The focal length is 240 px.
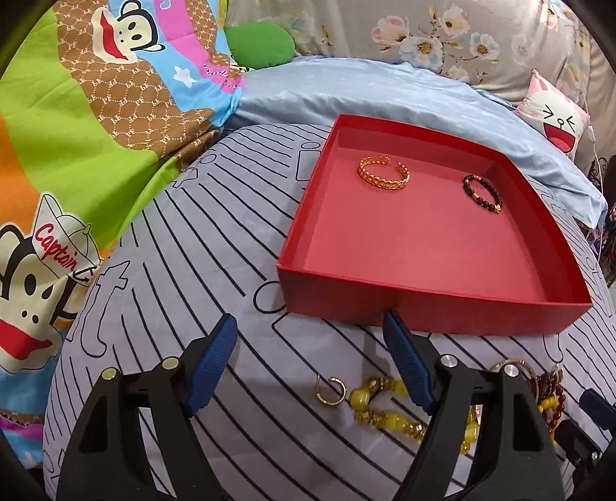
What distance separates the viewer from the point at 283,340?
5.34 inches

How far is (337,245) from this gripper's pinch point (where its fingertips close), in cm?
6.7

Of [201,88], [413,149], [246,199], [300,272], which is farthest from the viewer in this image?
[201,88]

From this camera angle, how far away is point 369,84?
1.558ft

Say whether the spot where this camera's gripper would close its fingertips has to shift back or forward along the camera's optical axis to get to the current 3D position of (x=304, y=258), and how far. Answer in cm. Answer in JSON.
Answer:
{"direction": "forward", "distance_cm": 3.5}

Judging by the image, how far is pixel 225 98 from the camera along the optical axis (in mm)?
379

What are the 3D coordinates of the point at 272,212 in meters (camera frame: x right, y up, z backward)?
(-0.033, 0.034, -0.210)

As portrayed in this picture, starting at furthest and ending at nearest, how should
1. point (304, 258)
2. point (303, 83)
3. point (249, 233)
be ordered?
point (303, 83) → point (249, 233) → point (304, 258)

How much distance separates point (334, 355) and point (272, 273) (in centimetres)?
7.3

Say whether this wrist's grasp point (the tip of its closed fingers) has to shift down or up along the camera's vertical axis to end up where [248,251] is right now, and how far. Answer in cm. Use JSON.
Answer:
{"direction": "up", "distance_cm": 3.4}

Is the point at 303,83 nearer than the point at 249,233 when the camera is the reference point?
No

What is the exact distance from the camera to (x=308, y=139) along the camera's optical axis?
0.317 m

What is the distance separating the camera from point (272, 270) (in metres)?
0.170

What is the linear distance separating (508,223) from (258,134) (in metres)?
0.370

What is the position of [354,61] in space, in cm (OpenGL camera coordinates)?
(20.5, 83.6, -79.3)

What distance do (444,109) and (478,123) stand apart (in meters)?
0.087

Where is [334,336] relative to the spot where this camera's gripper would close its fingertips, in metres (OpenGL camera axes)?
(0.016, -0.017, -0.006)

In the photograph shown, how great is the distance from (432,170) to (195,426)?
34.1cm

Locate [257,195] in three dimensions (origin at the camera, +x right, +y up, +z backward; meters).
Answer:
(-0.051, 0.055, -0.229)

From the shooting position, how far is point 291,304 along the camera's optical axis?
135mm

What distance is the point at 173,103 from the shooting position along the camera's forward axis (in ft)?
1.032

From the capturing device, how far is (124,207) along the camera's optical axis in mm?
238

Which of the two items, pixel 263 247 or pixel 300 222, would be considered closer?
pixel 300 222

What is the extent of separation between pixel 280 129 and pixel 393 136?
0.598 ft

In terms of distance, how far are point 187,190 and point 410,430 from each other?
0.298 metres

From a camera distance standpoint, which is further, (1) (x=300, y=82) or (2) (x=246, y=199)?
(1) (x=300, y=82)

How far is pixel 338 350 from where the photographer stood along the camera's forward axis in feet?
0.430
